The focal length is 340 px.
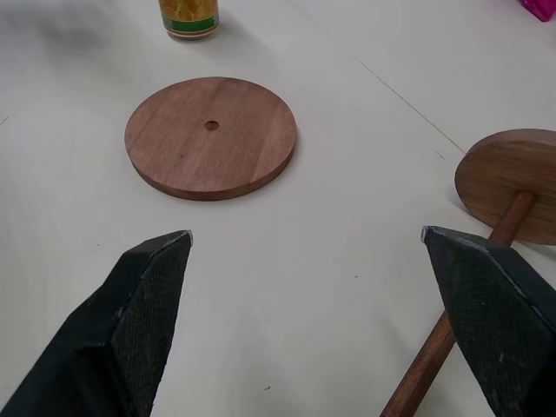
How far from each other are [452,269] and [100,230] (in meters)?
0.222

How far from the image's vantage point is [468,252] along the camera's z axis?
0.080 m

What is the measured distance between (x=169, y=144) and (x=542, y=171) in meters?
0.255

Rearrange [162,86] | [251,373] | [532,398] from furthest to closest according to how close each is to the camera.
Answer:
[162,86] → [251,373] → [532,398]

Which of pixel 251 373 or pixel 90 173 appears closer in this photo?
pixel 251 373

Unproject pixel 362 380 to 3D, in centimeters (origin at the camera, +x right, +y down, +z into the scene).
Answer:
(4.9, 9.5, 19.0)

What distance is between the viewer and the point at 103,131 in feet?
0.946

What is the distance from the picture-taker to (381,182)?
0.897 ft

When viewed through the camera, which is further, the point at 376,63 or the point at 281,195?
the point at 376,63

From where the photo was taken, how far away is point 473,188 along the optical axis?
24.9 cm

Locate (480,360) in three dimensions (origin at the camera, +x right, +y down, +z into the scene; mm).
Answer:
(45, 33, 74)

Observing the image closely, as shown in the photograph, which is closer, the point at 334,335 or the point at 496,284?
the point at 496,284

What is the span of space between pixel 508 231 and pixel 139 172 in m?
0.255

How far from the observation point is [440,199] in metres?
0.267

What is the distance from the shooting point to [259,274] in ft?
0.734

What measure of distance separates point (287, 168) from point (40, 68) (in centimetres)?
27.1

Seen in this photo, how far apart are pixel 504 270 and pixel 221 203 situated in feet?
0.669

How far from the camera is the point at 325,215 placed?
0.252 m

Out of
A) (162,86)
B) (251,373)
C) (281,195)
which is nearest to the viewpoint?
(251,373)

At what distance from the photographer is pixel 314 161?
281 millimetres

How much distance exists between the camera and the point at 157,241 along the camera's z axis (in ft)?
0.288

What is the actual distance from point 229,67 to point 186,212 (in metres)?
0.176

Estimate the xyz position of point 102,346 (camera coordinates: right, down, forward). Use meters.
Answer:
(-0.028, 0.022, 0.056)
